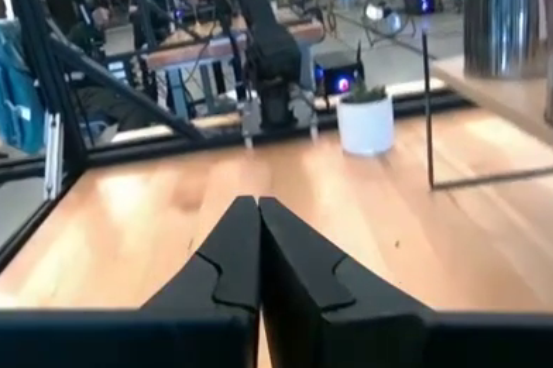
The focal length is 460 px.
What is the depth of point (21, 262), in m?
0.55
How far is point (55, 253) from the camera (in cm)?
55.6
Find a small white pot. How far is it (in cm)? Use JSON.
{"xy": [364, 119], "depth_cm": 61.8}
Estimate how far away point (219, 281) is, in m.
0.07
